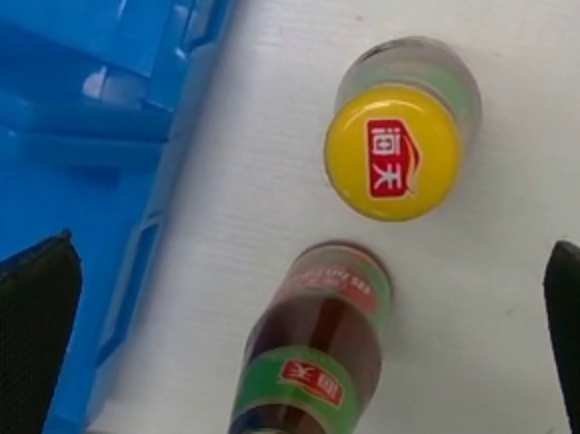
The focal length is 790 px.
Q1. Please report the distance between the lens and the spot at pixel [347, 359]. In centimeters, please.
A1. 27.6 centimeters

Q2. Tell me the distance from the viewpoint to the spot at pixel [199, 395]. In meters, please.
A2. 0.425 meters

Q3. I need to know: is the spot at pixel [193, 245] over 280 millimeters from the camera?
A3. yes

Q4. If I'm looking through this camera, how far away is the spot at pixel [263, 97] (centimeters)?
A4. 38.2 centimeters

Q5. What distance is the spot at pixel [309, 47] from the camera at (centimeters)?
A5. 37.2 centimeters

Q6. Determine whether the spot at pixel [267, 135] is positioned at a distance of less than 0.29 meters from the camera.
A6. no

